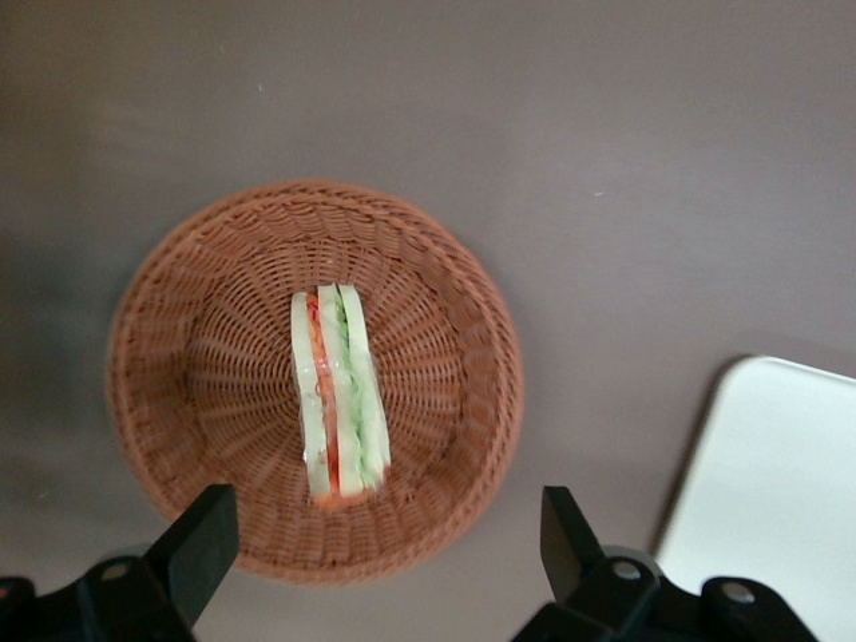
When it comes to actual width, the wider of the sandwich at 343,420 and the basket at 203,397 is the basket.
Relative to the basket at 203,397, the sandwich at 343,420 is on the right in the image.
